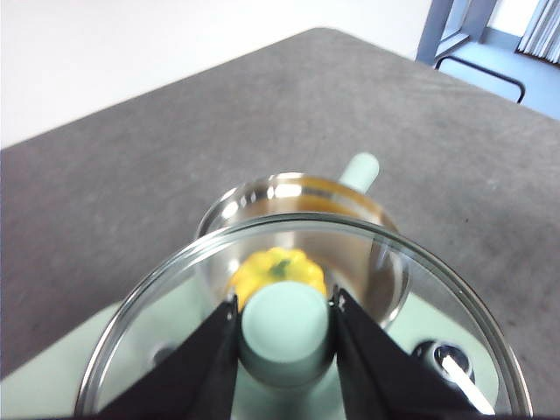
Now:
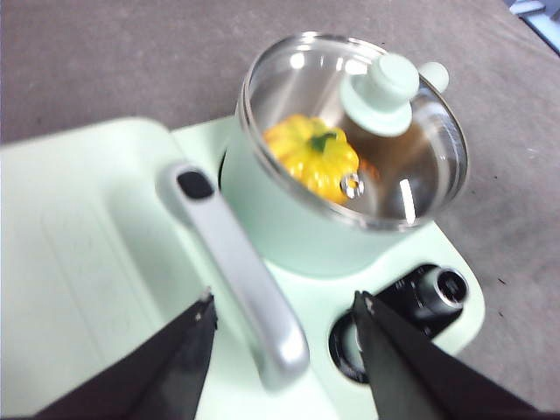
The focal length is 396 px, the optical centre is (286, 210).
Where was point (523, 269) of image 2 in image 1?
[527, 301]
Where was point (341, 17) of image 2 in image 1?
[280, 129]
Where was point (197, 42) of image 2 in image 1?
[160, 199]
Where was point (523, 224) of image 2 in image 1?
[511, 256]
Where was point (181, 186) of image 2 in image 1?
hidden
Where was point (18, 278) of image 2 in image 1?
out of view
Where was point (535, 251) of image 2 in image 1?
[532, 278]
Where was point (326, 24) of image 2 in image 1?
[270, 140]
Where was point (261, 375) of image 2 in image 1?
out of view
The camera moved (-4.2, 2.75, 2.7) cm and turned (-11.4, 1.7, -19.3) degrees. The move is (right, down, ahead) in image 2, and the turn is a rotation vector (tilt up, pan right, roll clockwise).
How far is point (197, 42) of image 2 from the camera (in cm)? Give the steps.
Same point in image 1: (160, 199)
Lens distortion: small
With the camera's turn undone = (160, 199) rotated by (11.4, -1.7, 19.3) degrees = (167, 74)
Parallax in y = 74 - 42 = 32 px
Pixels from centre = 74 - 210 = -136 px
Depth = (focal length * move down - pixels from centre * move ahead) / parallax = (396 * 2.75 - (-136) * 2.7) / 32 = (1089 - (-367.2)) / 32 = 1456.2 / 32 = 45.5 cm
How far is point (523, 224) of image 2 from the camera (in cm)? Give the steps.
Same point in image 1: (511, 256)
Lens distortion: small
With the camera's turn undone = (511, 256) rotated by (11.4, -1.7, 19.3) degrees = (478, 246)
Parallax in x = 478 - 523 = -45 px
Pixels from centre = 478 - 286 = 192 px
Depth = (focal length * move right - pixels from centre * move ahead) / parallax = (396 * (-4.2) - 192 * 2.7) / (-45) = (-1663.2 - 518.4) / (-45) = -2181.6 / (-45) = 48.5 cm
